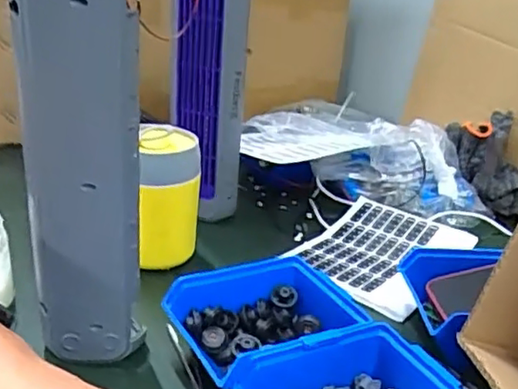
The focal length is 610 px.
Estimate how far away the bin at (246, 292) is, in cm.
50.3
